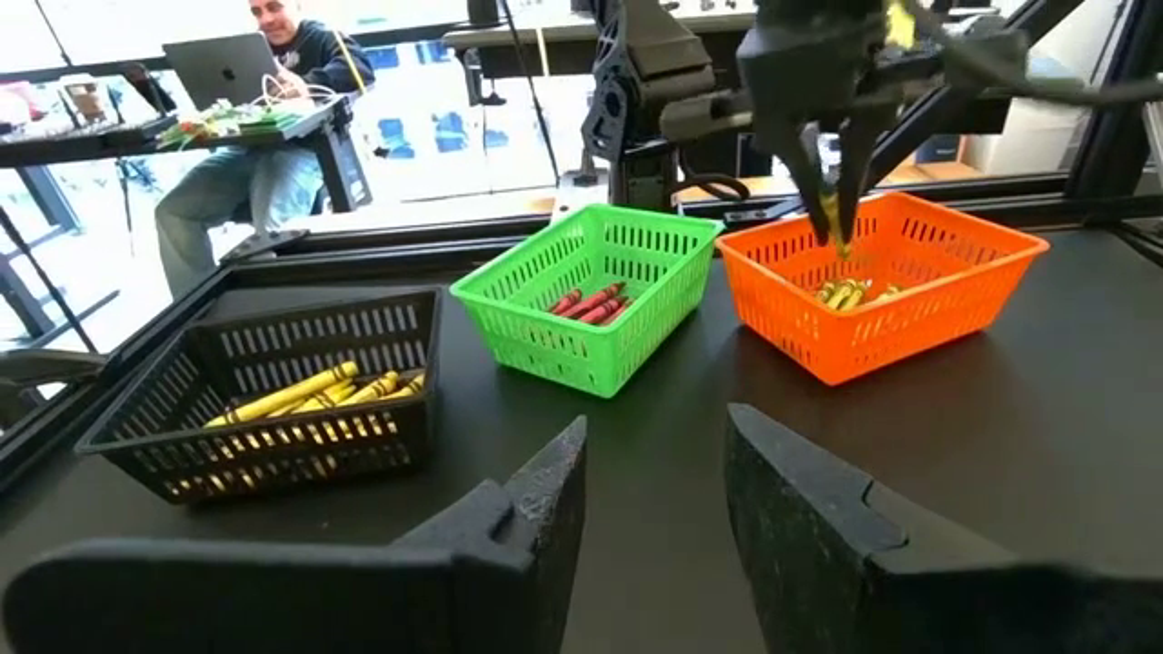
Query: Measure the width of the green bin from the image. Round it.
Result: 0.17 m
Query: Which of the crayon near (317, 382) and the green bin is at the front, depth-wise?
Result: The crayon
